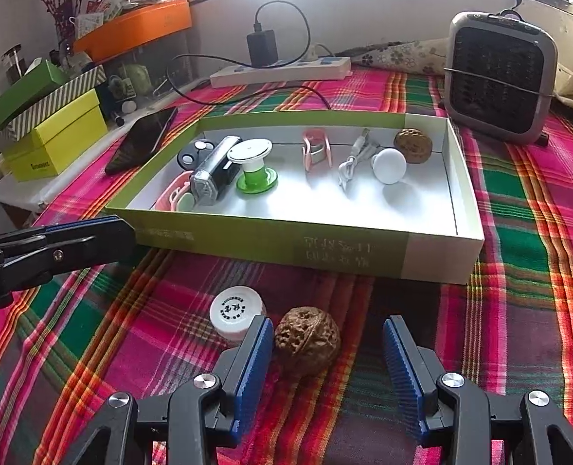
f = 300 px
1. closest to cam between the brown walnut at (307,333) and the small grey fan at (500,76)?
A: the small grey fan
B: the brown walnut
B: the brown walnut
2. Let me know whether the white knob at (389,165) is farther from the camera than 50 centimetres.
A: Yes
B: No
B: No
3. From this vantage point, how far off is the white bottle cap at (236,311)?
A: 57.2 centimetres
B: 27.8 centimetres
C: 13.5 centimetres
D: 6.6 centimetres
C: 13.5 centimetres
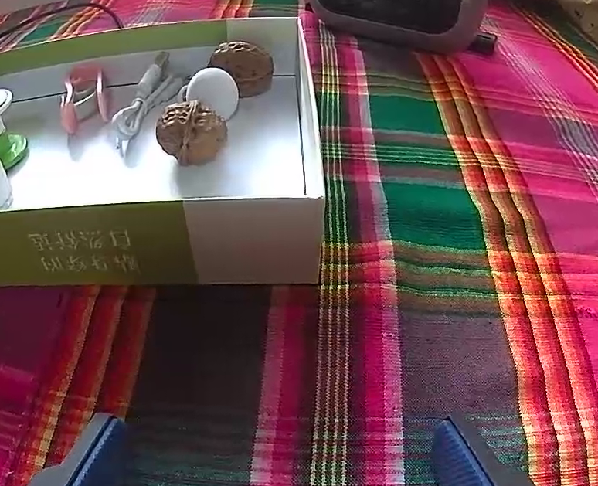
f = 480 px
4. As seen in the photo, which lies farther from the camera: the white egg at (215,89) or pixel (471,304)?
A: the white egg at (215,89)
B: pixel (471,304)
A: the white egg at (215,89)
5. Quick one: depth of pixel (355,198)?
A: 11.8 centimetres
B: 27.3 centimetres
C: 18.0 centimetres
C: 18.0 centimetres
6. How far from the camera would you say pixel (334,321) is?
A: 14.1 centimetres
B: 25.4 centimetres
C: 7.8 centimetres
A: 14.1 centimetres
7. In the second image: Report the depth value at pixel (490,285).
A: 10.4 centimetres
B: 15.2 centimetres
B: 15.2 centimetres
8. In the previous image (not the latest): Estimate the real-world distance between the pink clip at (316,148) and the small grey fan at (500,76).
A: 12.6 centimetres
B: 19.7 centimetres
B: 19.7 centimetres
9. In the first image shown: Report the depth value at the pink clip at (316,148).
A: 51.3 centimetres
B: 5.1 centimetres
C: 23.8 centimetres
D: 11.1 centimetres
C: 23.8 centimetres
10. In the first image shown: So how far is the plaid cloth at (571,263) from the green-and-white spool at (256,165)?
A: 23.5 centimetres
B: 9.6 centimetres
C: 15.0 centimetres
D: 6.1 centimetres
A: 23.5 centimetres
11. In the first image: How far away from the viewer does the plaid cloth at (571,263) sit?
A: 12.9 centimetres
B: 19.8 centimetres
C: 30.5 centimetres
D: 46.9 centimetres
A: 12.9 centimetres
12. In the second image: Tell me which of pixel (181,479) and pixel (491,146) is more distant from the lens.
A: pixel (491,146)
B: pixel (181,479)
A: pixel (491,146)
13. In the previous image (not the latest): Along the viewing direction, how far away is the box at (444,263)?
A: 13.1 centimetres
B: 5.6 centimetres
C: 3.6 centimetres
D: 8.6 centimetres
A: 13.1 centimetres
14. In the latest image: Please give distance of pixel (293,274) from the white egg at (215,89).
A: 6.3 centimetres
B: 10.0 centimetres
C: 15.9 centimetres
B: 10.0 centimetres
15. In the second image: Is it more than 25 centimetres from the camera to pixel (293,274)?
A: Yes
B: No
B: No
